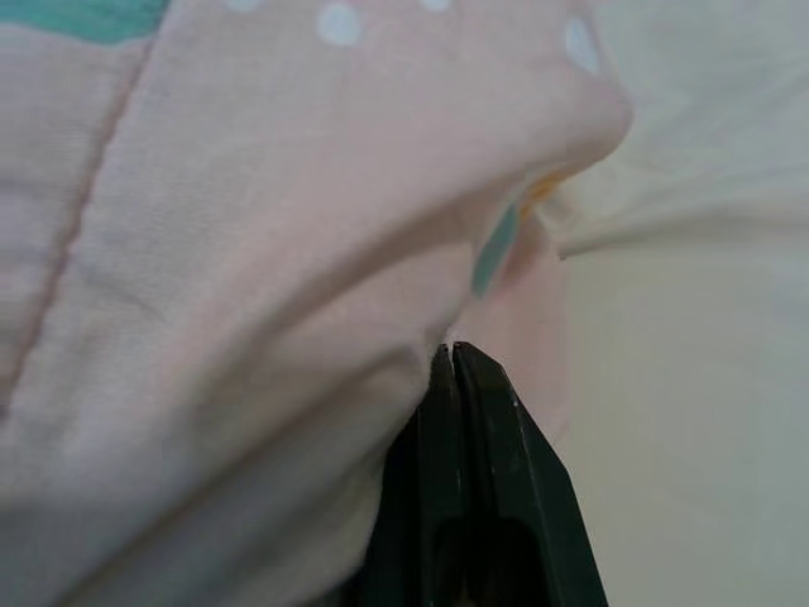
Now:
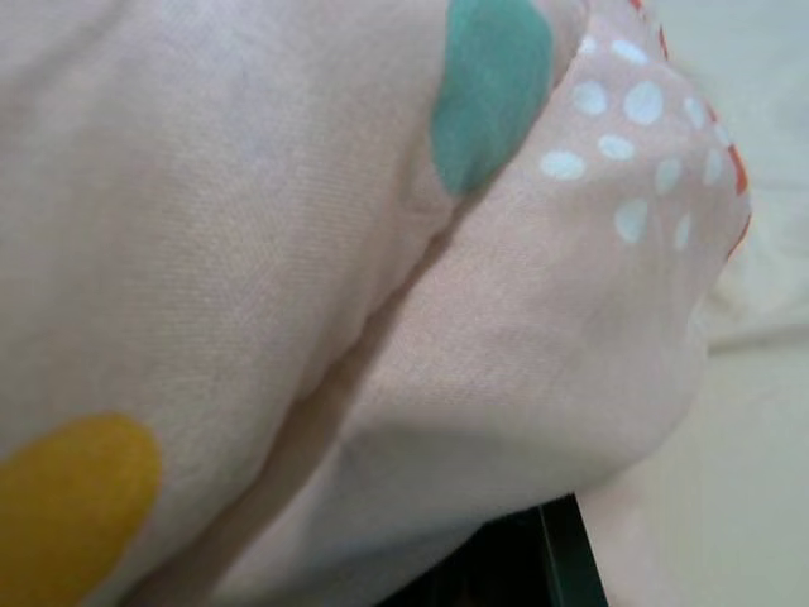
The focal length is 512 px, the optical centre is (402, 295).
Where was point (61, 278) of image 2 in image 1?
out of view
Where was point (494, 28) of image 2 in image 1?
out of view
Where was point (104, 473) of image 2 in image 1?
out of view
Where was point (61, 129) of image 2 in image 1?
out of view
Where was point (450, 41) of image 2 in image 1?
out of view
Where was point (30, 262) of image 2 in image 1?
out of view
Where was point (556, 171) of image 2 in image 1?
out of view
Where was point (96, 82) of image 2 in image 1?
out of view
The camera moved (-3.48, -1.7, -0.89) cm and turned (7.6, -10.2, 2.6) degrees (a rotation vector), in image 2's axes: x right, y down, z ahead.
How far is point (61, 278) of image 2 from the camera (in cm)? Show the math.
Same point in image 1: out of view, so can't triangulate
Depth ≈ 4.0 cm
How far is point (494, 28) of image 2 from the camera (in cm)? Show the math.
Same point in image 1: out of view, so can't triangulate
Depth ≈ 6.2 cm
